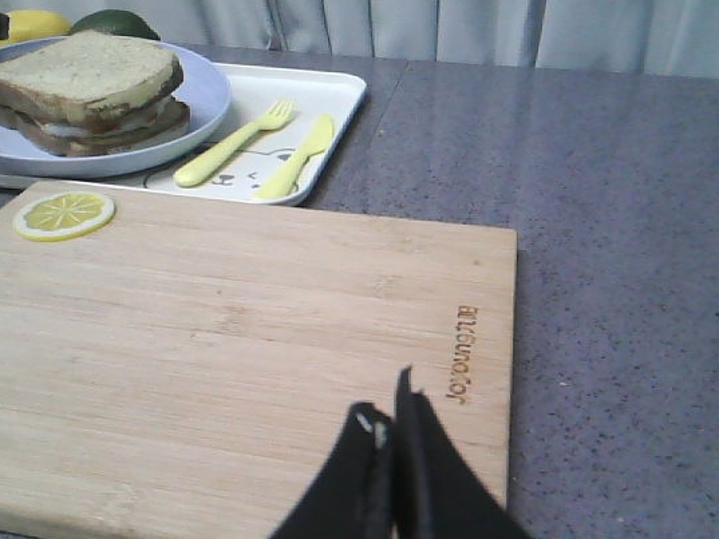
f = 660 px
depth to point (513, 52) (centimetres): 71.5
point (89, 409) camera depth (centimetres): 29.5
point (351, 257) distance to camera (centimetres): 38.8
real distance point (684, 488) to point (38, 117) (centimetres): 46.6
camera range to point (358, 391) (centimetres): 30.1
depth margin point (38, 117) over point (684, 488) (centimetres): 20.8
